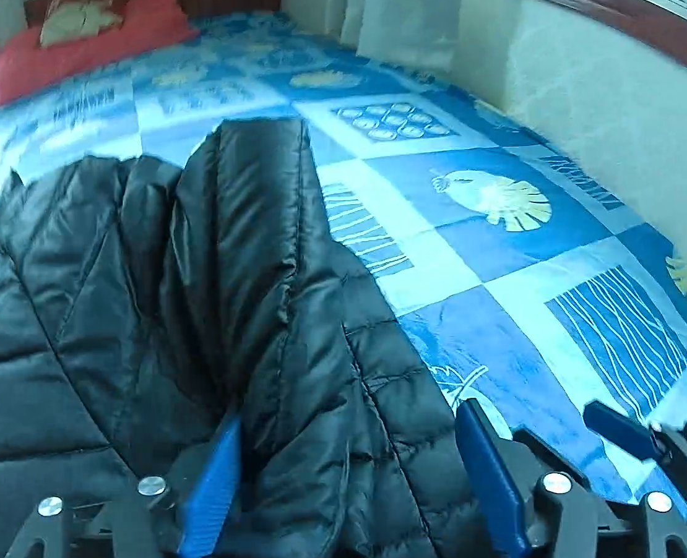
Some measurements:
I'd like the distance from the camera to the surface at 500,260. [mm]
338 millimetres.

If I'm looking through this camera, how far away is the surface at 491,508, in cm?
7.2 centimetres.

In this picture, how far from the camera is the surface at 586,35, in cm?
41.2 centimetres.

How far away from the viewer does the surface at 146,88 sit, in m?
0.657 metres.

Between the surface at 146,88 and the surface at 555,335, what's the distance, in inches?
33.2 inches.

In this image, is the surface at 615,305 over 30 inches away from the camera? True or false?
False.

